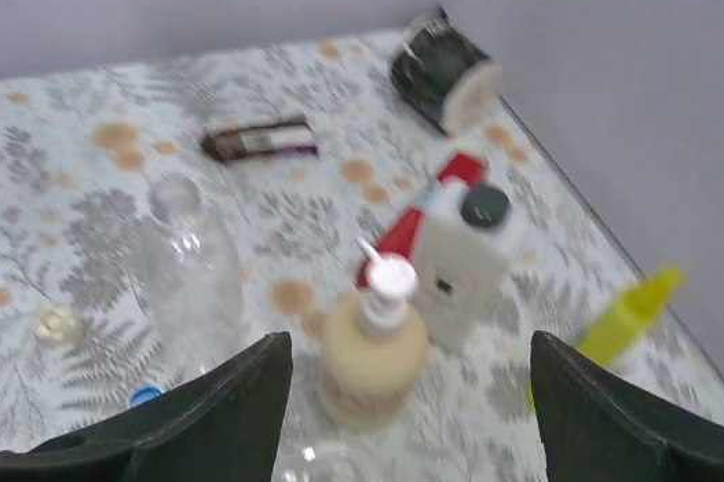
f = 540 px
Suppose the beige pump soap bottle located at column 376, row 342 gets carried past the black lid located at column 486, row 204 to its far side. Would it go right or left across the image?
Answer: Right.
Measuring the gap starting at the black lid and ending at the gripper, which direction would the ruler point, from the camera's view, right or left?
Answer: Left.
Which of the black lid or the beige pump soap bottle located at column 376, row 342 survives longer if the picture is cropped upward from its bottom?
Answer: The black lid.
Taking the top-left corner as the origin, which would have the maximum y pixel coordinate, the beige pump soap bottle located at column 376, row 342 or the black lid?
Answer: The beige pump soap bottle.
